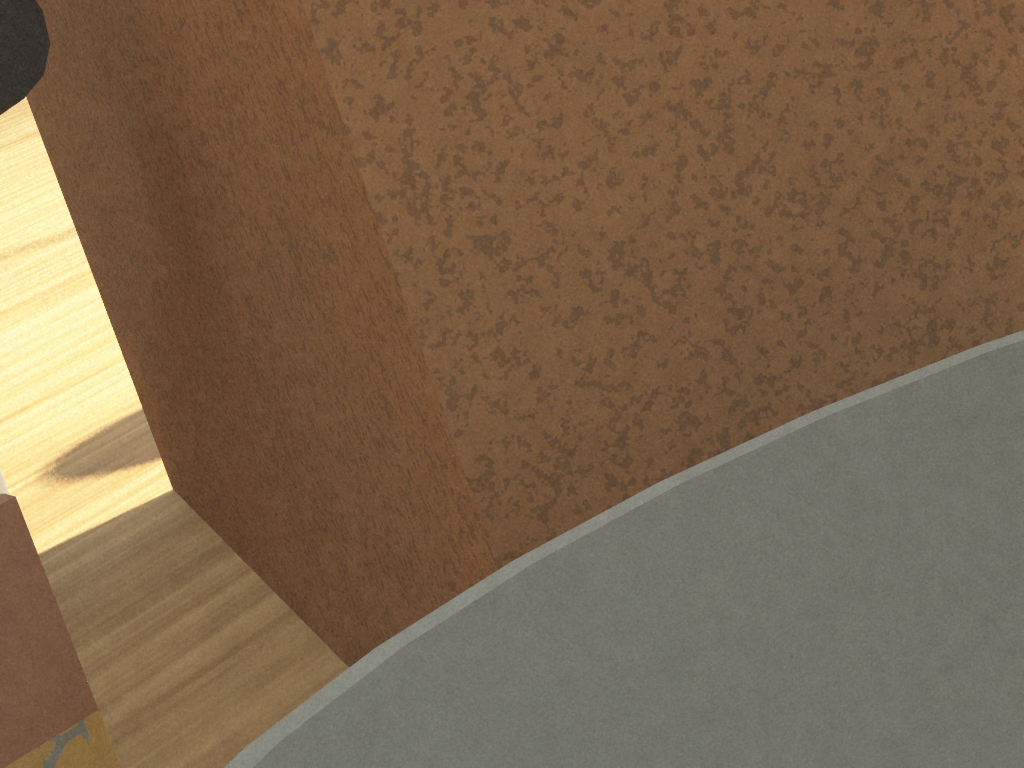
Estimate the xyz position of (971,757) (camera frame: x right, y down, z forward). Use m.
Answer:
(0.040, 0.032, 0.227)

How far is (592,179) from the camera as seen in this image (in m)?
0.282

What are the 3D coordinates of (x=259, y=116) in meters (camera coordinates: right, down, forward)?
(-0.030, -0.032, 0.316)

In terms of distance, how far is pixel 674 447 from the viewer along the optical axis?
0.948 feet

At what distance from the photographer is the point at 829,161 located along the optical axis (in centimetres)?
29.0

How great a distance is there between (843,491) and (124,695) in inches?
9.49

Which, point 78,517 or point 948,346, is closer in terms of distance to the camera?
point 948,346

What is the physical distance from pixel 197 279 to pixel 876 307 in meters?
0.155

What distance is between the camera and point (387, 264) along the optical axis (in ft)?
0.916

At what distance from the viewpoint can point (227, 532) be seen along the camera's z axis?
1.680 feet

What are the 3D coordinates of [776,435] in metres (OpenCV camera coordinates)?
(0.023, 0.004, 0.230)

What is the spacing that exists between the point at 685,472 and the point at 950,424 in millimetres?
24

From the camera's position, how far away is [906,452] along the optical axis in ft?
0.760

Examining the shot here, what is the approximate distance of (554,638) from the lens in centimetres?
21.7

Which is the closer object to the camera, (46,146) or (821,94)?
(821,94)

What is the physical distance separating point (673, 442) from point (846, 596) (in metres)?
0.062

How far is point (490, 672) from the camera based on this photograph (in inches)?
8.35

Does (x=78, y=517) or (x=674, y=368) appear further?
(x=78, y=517)

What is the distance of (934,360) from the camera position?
297 millimetres

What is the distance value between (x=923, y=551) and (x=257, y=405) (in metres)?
0.193
